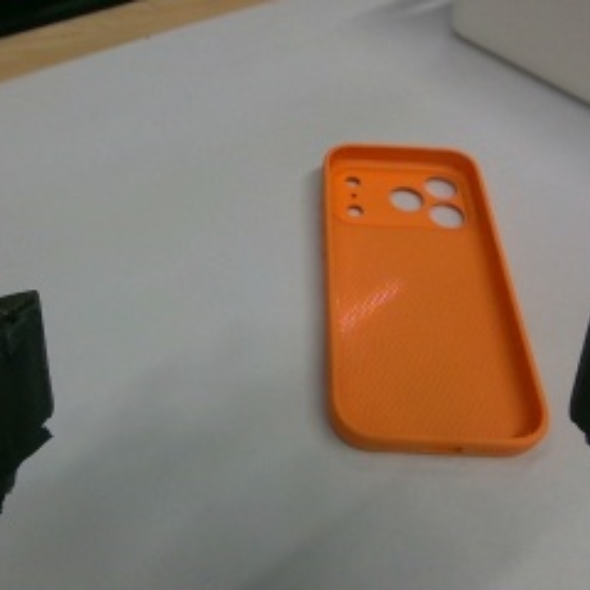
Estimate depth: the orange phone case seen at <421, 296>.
~22.1 centimetres
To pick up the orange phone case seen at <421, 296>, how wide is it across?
~7.8 centimetres
